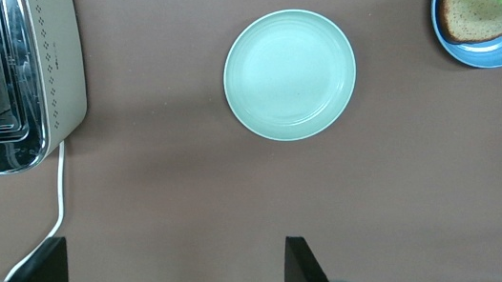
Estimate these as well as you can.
Input: Is the right half of the image free of the toaster?
Output: yes
Input: What sign is the toaster's horizontal offset from centre if leftward counts as positive, positive or negative?
Output: positive
